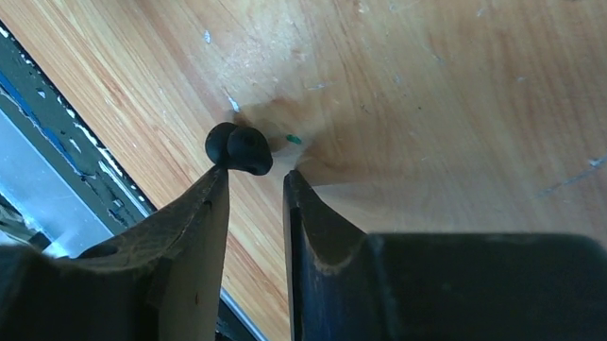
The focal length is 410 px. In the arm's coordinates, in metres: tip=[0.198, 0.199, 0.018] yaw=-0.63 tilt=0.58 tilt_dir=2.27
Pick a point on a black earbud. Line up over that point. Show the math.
Black earbud: at (238, 149)
Spot straight below the gripper: (256, 173)
Error right in the image ≈ -0.005 m
Error up in the image ≈ 0.011 m
Image right, in the arm's axes = (cos(yaw), sin(yaw)) = (cos(-0.63), sin(-0.63)) = (0.808, -0.589)
Image up, in the arm's axes = (-sin(yaw), cos(yaw)) = (0.589, 0.808)
Move = error right · image right + error up · image up = -0.005 · (0.808, -0.589) + 0.011 · (0.589, 0.808) = (0.002, 0.012) m
Target = tip + move = (0.198, 0.199) + (0.002, 0.012) = (0.200, 0.211) m
Distance to move = √(0.002² + 0.012²) = 0.012 m
Lined up to begin with (within 0.02 m)? 0.012 < 0.02, so yes
